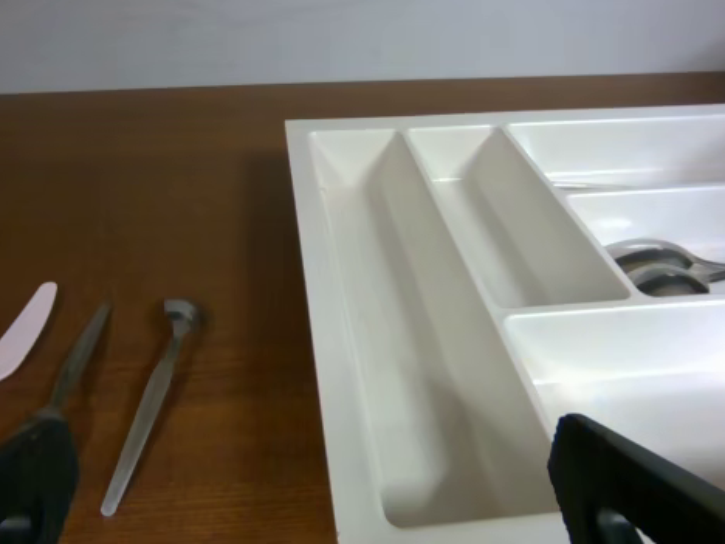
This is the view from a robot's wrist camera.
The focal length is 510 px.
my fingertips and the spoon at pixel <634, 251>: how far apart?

About 34 cm straight-line.

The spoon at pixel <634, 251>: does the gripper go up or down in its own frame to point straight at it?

It's down in the gripper's frame.

